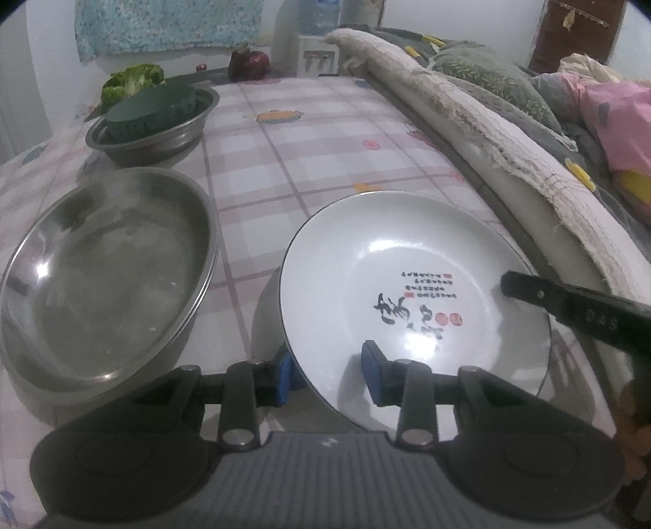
Tell me whether the spot at pixel (355, 261) is closer to the camera than the spot at pixel (551, 135). (Y/N)
Y

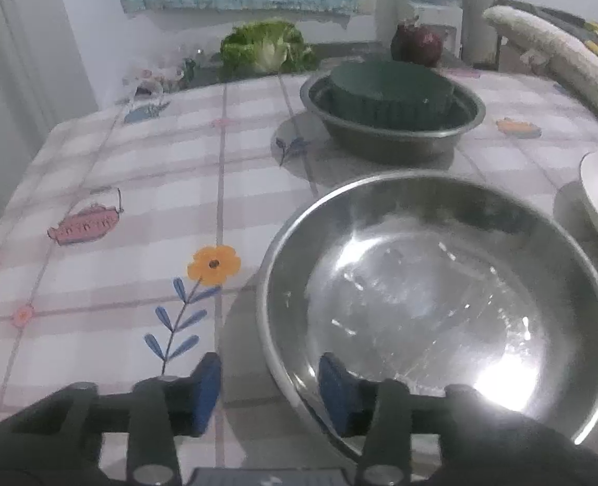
Tell me whether the spot at pixel (493, 37) is closer to the camera than the spot at pixel (49, 31). (Y/N)
N

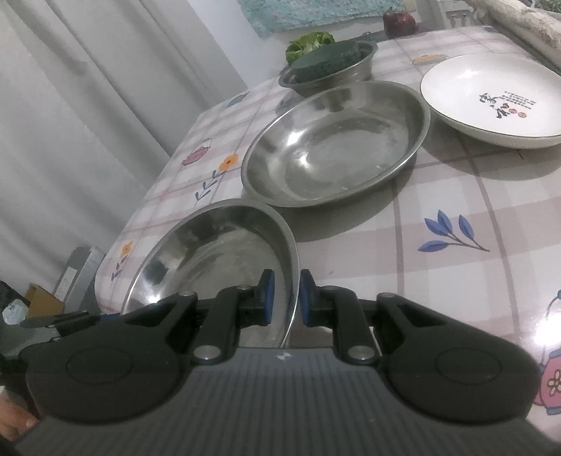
Tell me whether the spot at pixel (268, 74) is closer to the camera than the spot at pixel (351, 132). (Y/N)
N

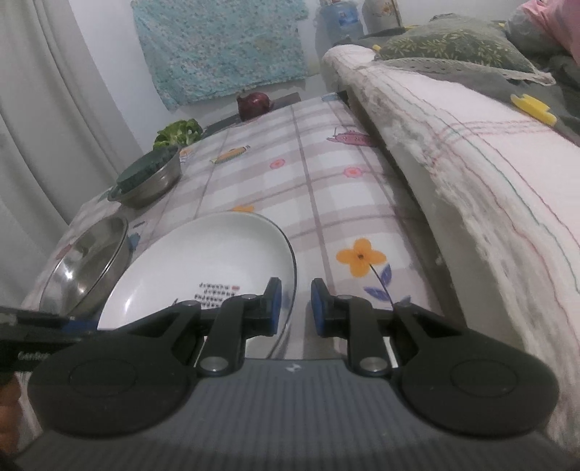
Tell me whether the spot at pixel (274, 118) is closer to the camera than the spot at pixel (447, 243). (Y/N)
N

